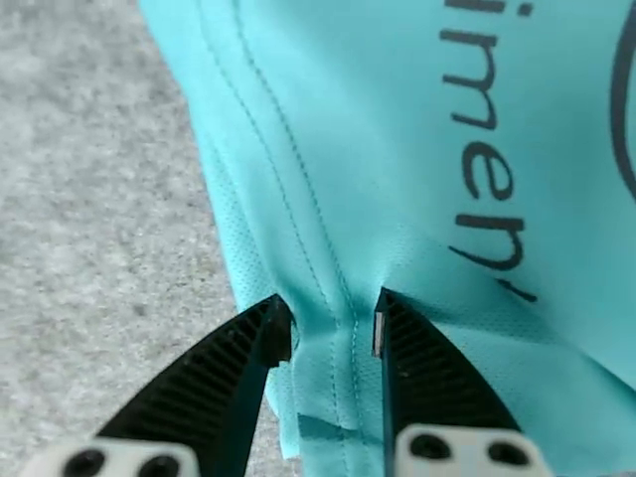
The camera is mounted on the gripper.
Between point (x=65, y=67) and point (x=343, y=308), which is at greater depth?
Point (x=343, y=308).

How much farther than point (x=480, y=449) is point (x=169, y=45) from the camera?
2.3 cm.

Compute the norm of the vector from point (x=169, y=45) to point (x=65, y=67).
2.4 cm.

